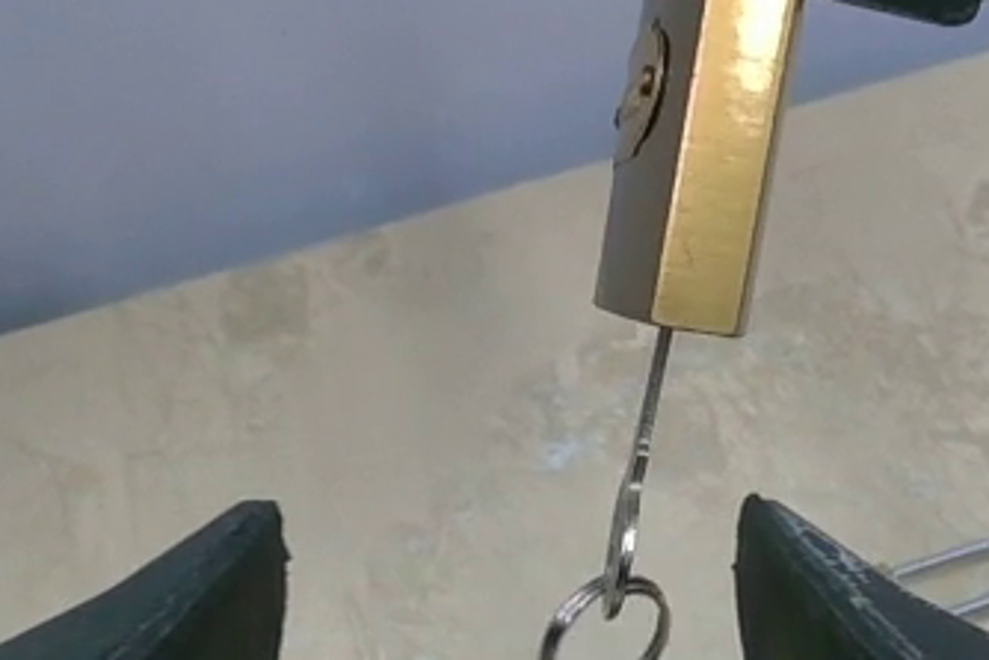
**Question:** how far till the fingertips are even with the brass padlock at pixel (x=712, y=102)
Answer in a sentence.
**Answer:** The along-axis distance from the fingertips to the brass padlock at pixel (x=712, y=102) works out to 0.7 cm.

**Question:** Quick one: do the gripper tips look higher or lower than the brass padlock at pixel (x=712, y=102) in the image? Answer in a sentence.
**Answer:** In the image, the gripper tips appear lower than the brass padlock at pixel (x=712, y=102).

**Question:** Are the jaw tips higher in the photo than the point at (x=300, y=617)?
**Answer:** Yes.

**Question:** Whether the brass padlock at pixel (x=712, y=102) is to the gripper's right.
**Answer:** Yes.

